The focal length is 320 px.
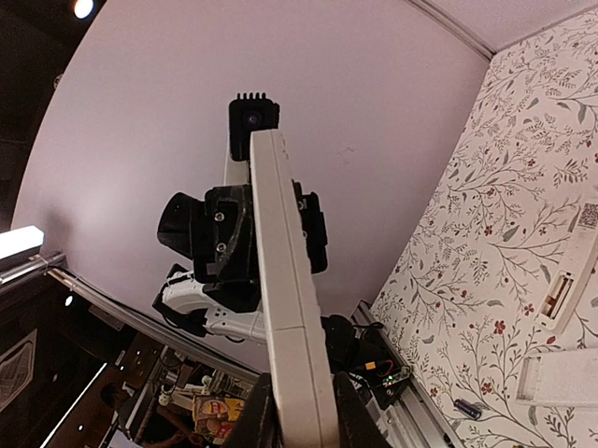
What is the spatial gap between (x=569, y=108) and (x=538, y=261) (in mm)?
244

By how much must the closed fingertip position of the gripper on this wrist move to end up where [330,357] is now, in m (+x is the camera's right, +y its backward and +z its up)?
(0.044, -0.369, -0.155)

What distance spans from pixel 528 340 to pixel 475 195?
29.6 cm

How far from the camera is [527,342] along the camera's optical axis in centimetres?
27.5

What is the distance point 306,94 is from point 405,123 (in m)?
0.240

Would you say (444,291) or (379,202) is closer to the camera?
(444,291)

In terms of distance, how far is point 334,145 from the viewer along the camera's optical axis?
68.2 centimetres

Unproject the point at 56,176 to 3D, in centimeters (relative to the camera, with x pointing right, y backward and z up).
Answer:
(-60.0, -62.2, 11.2)

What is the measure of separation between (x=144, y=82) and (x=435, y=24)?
2.388ft

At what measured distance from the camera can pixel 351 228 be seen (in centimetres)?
71.3

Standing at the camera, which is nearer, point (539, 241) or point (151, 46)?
point (539, 241)

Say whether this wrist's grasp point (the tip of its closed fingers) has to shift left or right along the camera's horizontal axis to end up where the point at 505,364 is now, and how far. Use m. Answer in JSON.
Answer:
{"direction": "right", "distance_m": 0.232}

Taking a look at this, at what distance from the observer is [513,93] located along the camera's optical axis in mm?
492

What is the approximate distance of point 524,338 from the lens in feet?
0.921

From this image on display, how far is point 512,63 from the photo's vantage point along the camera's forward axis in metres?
0.530

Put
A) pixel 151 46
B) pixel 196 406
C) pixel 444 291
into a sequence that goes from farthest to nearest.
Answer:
1. pixel 196 406
2. pixel 151 46
3. pixel 444 291

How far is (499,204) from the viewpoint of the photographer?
0.432 metres

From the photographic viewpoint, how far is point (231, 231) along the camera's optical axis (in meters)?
0.207

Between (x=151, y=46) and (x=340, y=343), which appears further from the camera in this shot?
(x=151, y=46)

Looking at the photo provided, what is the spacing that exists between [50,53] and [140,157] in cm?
238.3

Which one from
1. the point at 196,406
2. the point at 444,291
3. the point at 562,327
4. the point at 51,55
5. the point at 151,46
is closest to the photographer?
the point at 562,327

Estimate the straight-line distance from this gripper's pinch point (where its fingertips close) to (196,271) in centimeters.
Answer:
15.7

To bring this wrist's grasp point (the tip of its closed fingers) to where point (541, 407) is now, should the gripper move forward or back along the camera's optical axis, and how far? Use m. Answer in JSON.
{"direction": "forward", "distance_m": 0.120}

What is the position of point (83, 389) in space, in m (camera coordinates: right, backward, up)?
(-3.447, -3.776, -2.657)

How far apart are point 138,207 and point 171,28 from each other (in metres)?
0.423

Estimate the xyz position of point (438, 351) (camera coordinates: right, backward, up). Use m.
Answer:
(0.200, -0.408, -0.187)

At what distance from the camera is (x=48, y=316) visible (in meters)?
3.022
